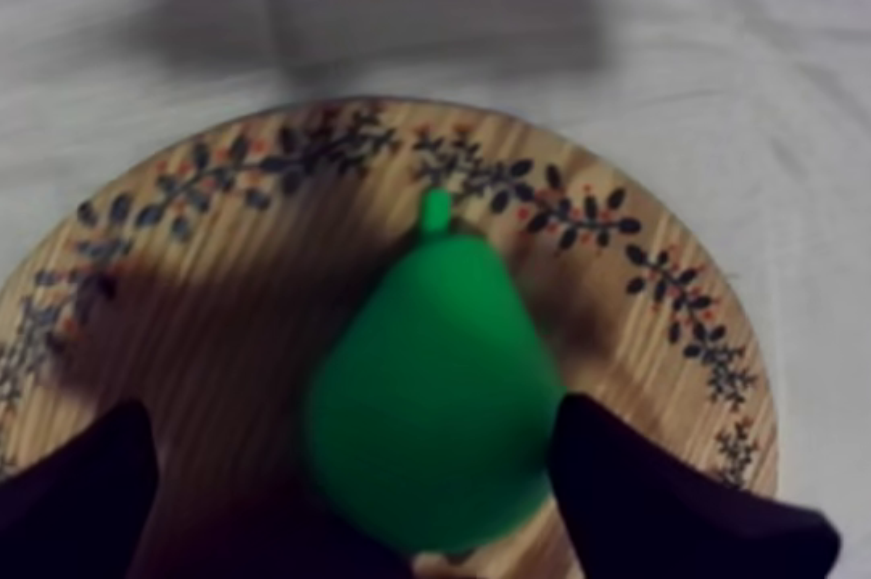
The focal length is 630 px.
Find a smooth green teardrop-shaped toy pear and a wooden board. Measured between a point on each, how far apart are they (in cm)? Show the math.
Smooth green teardrop-shaped toy pear: pixel (437, 388), depth ≈ 14.0 cm
Wooden board: pixel (182, 298), depth ≈ 17.0 cm
Gap across the image ≈ 7.1 cm
Depth gap = 17.0 - 14.0 = 3.0 cm
Straight-line distance = √(gap across the image² + depth gap²) = √(7.1² + 3.0²) = 7.7 cm
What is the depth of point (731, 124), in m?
0.19
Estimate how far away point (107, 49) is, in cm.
16.4
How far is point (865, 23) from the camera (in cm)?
19.6
